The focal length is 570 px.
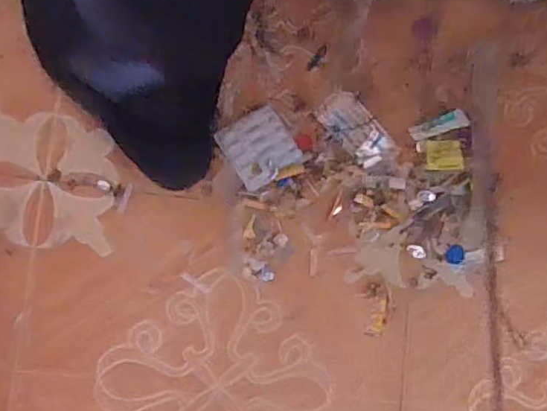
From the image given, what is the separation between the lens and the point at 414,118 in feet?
2.21

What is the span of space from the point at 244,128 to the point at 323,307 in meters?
0.21

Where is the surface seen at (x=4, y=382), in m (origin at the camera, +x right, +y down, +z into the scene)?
(-0.271, 0.179, 0.562)

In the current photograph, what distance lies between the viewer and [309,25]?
0.69 meters

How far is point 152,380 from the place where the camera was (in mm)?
571

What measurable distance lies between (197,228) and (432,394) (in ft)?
1.03

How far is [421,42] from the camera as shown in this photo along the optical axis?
697mm

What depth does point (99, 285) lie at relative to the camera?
0.59m

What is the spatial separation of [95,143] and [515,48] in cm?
50.7

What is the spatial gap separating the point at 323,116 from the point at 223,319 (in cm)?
25.2

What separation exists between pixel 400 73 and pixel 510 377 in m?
0.37

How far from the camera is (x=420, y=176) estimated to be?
646mm

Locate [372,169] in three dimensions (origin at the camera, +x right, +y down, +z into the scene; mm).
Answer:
(112, -38, 642)

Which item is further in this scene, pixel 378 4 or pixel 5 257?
pixel 378 4

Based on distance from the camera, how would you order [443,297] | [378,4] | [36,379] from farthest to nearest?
[378,4]
[443,297]
[36,379]

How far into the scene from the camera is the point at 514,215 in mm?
649

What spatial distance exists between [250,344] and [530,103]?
0.44 m

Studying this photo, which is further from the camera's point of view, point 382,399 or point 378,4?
point 378,4

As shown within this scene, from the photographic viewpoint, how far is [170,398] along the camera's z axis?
56.8 cm

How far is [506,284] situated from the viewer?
63.2cm

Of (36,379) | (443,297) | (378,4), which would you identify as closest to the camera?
(36,379)

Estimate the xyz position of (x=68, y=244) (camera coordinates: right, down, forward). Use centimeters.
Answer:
(-21.5, 4.3, 60.3)
